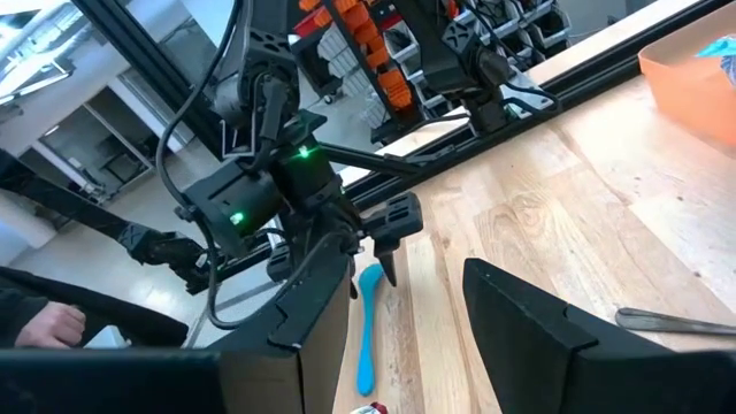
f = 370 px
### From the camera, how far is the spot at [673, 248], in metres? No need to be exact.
Depth: 0.30 m.

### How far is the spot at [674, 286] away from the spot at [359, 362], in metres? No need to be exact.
About 0.29 m, straight-line.

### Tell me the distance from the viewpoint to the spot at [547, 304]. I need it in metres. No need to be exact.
The spot at [547, 304] sits about 0.07 m away.

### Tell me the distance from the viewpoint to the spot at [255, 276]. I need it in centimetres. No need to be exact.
66 cm, roughly.

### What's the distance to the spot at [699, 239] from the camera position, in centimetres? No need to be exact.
About 30 cm from the camera.

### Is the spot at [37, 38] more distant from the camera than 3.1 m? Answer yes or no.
yes

